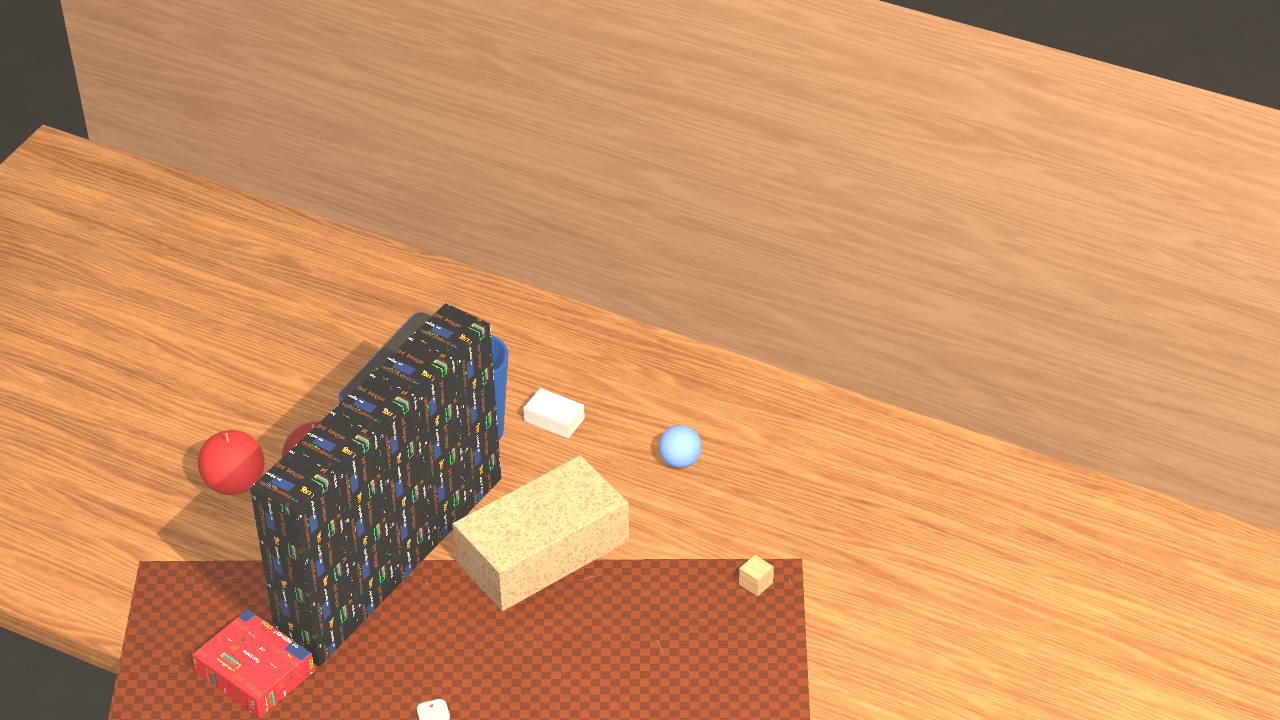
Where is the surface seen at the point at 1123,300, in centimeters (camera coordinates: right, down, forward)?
(47.1, -5.8, 251.5)

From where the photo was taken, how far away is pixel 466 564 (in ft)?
8.081

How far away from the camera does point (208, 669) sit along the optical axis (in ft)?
7.762

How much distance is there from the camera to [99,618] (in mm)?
2440

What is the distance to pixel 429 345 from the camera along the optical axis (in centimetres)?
239.6

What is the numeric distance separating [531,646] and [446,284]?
51.7 cm

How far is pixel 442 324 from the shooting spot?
7.927 feet

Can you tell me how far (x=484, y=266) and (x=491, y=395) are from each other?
466 mm

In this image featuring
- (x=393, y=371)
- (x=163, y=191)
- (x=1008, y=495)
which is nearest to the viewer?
(x=393, y=371)

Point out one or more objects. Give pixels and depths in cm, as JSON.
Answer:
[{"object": "ball", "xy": [680, 446], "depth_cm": 254.2}]

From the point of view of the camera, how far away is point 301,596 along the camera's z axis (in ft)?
7.649

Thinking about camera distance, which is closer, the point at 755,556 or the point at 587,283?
the point at 755,556

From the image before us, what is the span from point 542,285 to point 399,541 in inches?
21.32

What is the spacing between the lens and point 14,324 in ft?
8.985

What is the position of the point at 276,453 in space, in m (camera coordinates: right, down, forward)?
(-0.365, 0.094, 2.595)

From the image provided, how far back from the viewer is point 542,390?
2622mm

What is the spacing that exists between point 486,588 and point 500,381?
8.51 inches

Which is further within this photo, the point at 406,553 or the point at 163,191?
the point at 163,191
